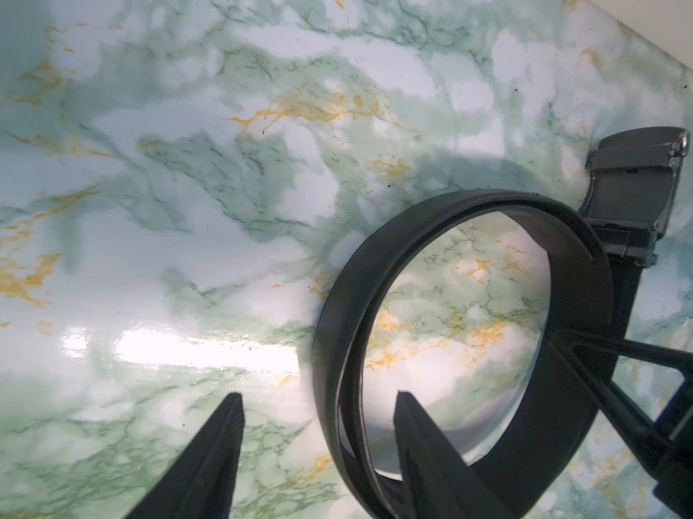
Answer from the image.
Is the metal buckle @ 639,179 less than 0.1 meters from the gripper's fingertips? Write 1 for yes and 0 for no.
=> 0
